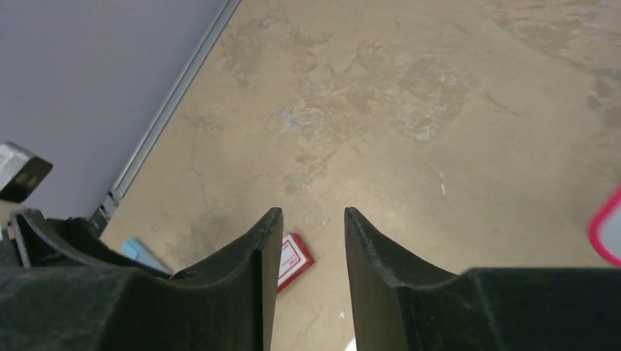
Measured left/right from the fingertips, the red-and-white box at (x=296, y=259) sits 0.019 meters to the left.
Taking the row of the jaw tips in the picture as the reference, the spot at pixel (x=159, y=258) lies below it.
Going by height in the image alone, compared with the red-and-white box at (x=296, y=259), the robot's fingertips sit higher.
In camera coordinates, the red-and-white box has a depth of 0.322 meters.
